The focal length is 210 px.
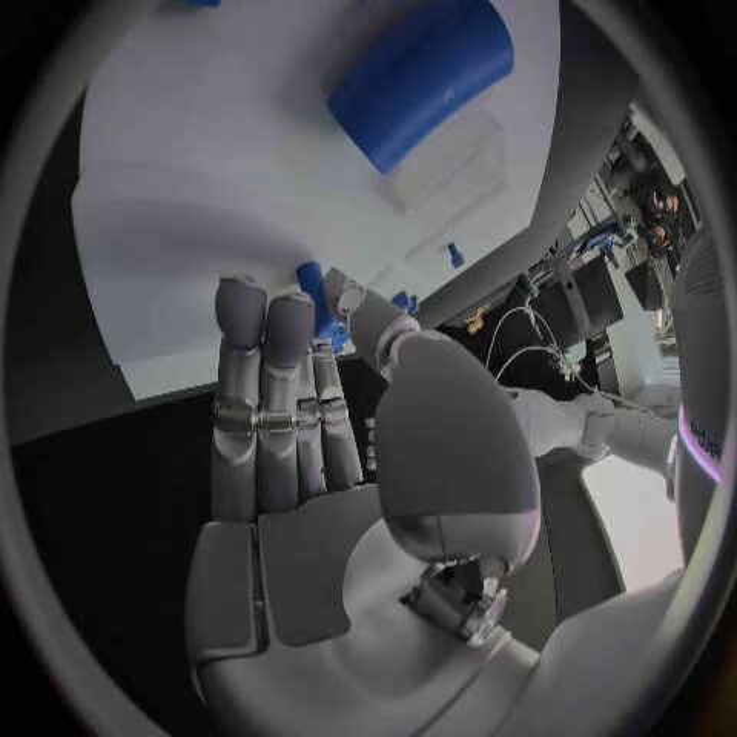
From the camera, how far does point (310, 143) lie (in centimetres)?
6.7

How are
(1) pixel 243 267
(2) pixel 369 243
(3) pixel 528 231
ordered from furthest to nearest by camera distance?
1. (3) pixel 528 231
2. (2) pixel 369 243
3. (1) pixel 243 267

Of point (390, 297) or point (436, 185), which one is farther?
point (390, 297)

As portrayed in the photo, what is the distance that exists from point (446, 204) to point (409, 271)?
0.083 meters

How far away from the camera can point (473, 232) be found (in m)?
0.184

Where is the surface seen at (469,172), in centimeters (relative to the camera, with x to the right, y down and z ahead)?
(7.4, -10.9, 10.8)

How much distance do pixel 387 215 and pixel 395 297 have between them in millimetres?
125

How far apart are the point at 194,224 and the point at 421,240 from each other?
0.555ft

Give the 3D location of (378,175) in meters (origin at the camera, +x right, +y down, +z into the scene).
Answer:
(0.009, -0.084, 0.094)

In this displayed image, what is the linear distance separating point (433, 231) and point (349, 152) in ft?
0.358

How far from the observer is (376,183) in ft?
0.323

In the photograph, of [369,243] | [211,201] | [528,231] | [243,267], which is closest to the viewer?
[211,201]

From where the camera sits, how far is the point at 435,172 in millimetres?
103

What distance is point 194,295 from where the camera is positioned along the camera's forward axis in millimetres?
98

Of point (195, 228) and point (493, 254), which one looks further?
point (493, 254)

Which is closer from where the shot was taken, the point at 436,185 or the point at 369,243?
the point at 436,185

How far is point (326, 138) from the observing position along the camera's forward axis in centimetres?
6.8

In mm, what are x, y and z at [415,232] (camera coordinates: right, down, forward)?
(44, -90, 155)

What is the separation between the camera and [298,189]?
8.5cm

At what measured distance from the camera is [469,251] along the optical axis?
0.223 m

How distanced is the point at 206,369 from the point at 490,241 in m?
0.364

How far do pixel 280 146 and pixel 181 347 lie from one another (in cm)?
14.4

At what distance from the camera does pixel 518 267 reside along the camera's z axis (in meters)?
0.433
